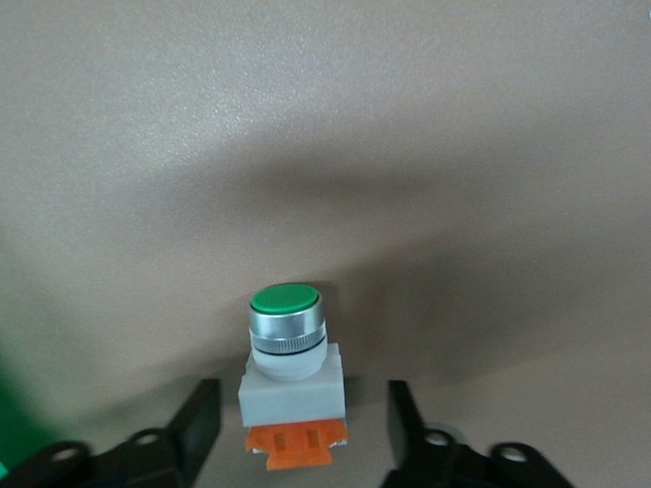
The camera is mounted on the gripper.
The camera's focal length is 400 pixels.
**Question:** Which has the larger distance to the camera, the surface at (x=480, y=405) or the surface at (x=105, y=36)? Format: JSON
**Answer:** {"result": "surface at (x=480, y=405)"}

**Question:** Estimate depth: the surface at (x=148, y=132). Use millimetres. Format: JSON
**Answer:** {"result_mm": 133}

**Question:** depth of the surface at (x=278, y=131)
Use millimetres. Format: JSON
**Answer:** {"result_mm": 135}

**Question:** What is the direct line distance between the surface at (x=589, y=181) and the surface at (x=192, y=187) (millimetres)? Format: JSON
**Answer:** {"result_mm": 146}

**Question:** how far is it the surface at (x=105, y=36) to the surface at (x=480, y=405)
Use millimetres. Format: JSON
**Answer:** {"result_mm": 201}

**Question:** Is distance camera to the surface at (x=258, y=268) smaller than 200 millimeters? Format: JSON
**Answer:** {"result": true}

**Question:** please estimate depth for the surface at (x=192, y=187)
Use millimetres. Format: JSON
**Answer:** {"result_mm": 139}

